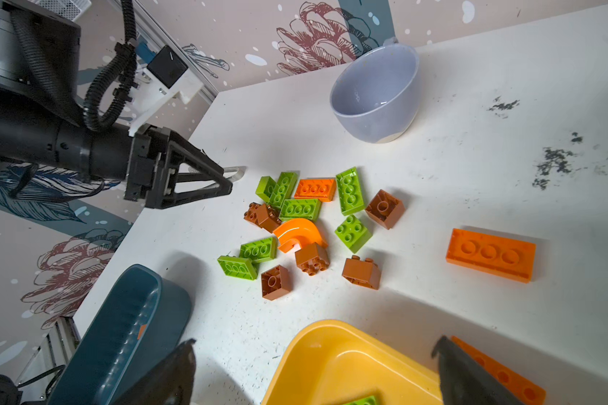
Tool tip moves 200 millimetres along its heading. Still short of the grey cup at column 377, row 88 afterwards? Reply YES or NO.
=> YES.
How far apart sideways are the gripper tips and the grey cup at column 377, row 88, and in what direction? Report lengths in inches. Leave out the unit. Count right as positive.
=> 3.7
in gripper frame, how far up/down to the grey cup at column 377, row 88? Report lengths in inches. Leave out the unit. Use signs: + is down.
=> -3.1
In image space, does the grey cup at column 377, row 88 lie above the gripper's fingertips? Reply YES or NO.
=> YES.
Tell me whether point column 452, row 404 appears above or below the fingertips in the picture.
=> Below.
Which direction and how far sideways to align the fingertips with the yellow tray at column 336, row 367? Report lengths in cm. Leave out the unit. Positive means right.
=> 2.1
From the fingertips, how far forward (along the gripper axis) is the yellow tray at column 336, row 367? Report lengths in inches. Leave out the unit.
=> 3.8
